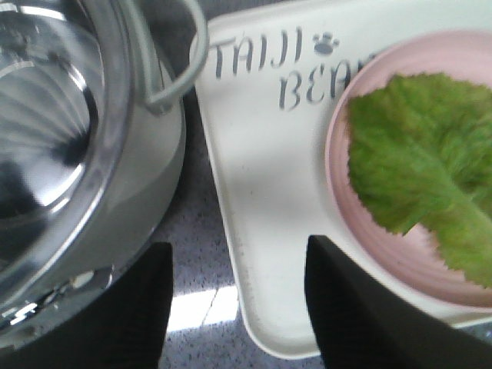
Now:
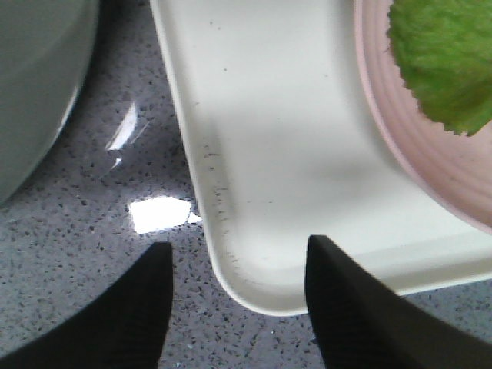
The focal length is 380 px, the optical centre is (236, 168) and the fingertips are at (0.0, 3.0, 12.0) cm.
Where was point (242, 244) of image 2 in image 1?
[263, 307]
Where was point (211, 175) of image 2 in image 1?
[242, 258]
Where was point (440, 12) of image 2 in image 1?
[378, 165]
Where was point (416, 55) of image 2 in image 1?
[366, 187]
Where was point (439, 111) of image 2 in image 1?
[383, 220]
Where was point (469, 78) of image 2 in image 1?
[399, 201]
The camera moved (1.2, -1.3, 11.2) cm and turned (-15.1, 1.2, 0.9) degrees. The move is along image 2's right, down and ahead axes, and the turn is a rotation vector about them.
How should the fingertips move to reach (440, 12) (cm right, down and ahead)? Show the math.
In image 1: (378, 165)
Lens distortion: small
Without the rotation = (378, 165) rotated by (15.1, -1.2, -0.9) degrees = (373, 60)
Disparity in x = 373 - 440 = -67 px
Pixels from centre = 373 - 236 = 137 px
Depth = (focal length * move right - pixels from centre * move ahead) / disparity = (380 * 1.2 - 137 * 11.2) / (-67) = (456 - 1534.4) / (-67) = -1078.4 / (-67) = 16.1 cm
Right of the camera = (x - centre x) * depth / focal length = (440 - 236) * 16.1 / 380 = 8.6 cm
Down from the camera = (y - centre y) * depth / focal length = (12 - 168) * 16.1 / 380 = -6.6 cm
Offset = (right, down, depth) - fingertips = (8.6, -6.6, 16.1) - (0.0, 3.0, 12.0) = (8.6, -9.6, 4.1) cm
Would closing now pinch that exact spot? no
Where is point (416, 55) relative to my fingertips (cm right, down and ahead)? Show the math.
In image 1: (366, 187)
Lens distortion: small
Without the rotation = (366, 187) rotated by (15.1, -1.2, -0.9) degrees = (359, 84)
Disparity in x = 359 - 416 = -57 px
Pixels from centre = 359 - 236 = 123 px
Depth = (focal length * move right - pixels from centre * move ahead) / disparity = (380 * 1.2 - 123 * 11.2) / (-57) = (456 - 1377.6) / (-57) = -921.6 / (-57) = 16.2 cm
Right of the camera = (x - centre x) * depth / focal length = (416 - 236) * 16.2 / 380 = 7.7 cm
Down from the camera = (y - centre y) * depth / focal length = (55 - 168) * 16.2 / 380 = -4.8 cm
Offset = (right, down, depth) - fingertips = (7.7, -4.8, 16.2) - (0.0, 3.0, 12.0) = (7.7, -7.8, 4.2) cm
Would closing now pinch that exact spot? no
